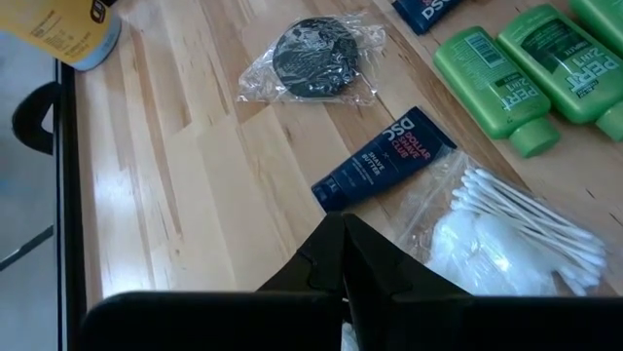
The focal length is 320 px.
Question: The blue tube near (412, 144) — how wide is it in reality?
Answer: 1.4 inches.

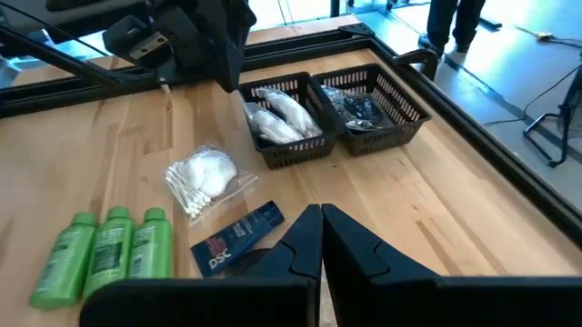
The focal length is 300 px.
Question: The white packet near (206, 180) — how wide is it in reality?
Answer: 3.2 inches.

